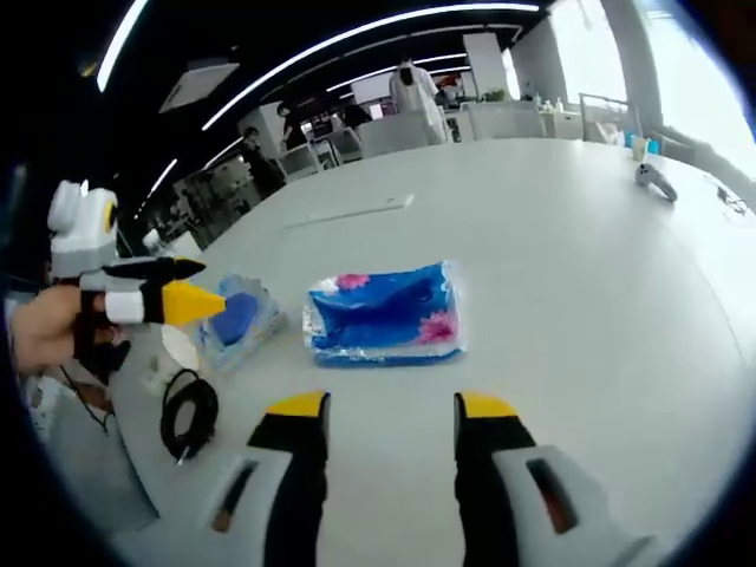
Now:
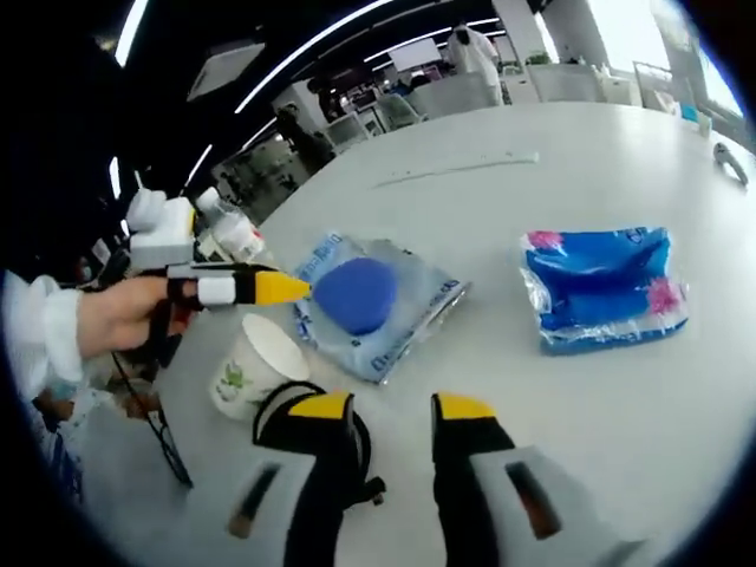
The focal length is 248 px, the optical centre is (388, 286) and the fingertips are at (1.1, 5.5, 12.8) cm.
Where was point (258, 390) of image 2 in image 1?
[166, 374]
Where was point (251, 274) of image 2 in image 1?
[158, 288]
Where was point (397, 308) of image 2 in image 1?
[250, 328]
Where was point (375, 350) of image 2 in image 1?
[227, 354]
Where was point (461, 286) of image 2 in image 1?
[278, 315]
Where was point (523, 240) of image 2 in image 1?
[324, 283]
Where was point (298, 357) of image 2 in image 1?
[193, 355]
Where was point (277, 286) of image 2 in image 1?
[184, 304]
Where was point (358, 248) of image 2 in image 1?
[243, 285]
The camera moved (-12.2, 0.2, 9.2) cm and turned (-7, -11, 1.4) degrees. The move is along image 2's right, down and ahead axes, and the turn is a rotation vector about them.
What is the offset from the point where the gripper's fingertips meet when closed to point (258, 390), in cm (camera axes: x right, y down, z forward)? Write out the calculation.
Match in image 1: (166, 374)
Lens distortion: too large to triangulate
Depth ~ 16.4 cm
Right of the camera ~ -10.3 cm
Down from the camera ~ 8.2 cm
From the fingertips = (right, down, depth) - fingertips = (-10.3, 8.2, 16.4) - (1.1, 5.5, 12.8) = (-11.4, 2.7, 3.6) cm
Between the fingers? no
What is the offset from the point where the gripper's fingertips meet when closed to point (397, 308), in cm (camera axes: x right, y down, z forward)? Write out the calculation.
Match in image 1: (250, 328)
Lens distortion: too large to triangulate
Depth ~ 20.5 cm
Right of the camera = (x - centre x) * depth / focal length = (397 - 388) * 20.5 / 248 = 0.7 cm
Down from the camera = (y - centre y) * depth / focal length = (308 - 286) * 20.5 / 248 = 1.8 cm
From the fingertips = (right, down, depth) - fingertips = (0.7, 1.8, 20.5) - (1.1, 5.5, 12.8) = (-0.4, -3.7, 7.7) cm
Between the fingers? no
